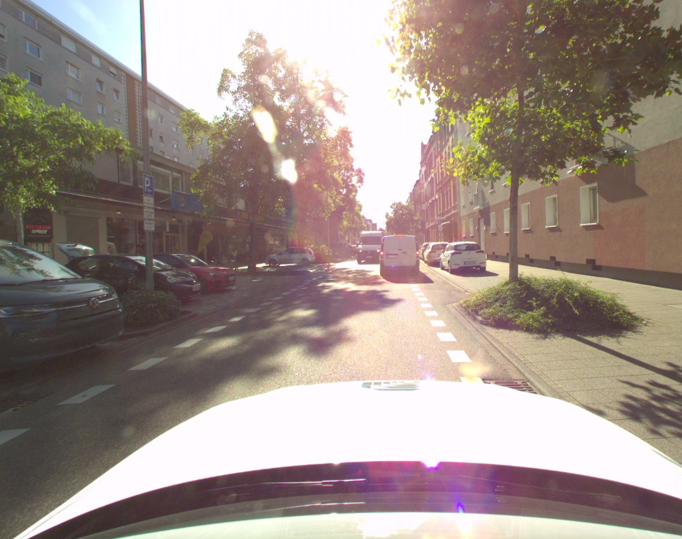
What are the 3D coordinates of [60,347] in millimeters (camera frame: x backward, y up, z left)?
(-5210, -985, 3587)

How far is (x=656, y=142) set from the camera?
8.15m

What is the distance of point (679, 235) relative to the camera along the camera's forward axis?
25.1ft

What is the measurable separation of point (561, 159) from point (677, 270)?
17.0 ft

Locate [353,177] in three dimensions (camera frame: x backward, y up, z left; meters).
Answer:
(-58.19, 15.15, -2.28)

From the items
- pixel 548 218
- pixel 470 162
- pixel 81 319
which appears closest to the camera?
pixel 81 319

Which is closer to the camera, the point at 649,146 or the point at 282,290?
the point at 649,146

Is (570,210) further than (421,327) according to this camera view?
Yes

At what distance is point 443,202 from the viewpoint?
42809 millimetres

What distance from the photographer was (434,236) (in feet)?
170

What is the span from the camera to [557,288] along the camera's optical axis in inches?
238

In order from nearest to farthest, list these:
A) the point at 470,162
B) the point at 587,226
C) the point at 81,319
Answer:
the point at 81,319
the point at 470,162
the point at 587,226

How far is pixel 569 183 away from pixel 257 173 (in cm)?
1382

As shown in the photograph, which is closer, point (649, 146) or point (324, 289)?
point (649, 146)

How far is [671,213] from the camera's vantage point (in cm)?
786

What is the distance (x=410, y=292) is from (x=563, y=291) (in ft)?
17.7

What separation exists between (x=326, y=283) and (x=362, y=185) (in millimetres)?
45492

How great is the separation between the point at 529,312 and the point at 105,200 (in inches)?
675

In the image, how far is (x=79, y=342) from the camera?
5606 mm

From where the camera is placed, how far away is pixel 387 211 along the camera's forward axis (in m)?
55.2

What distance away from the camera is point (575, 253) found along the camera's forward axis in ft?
40.9

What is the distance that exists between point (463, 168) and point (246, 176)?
45.3 ft

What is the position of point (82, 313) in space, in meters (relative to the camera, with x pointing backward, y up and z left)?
(-5.52, -0.58, 3.55)
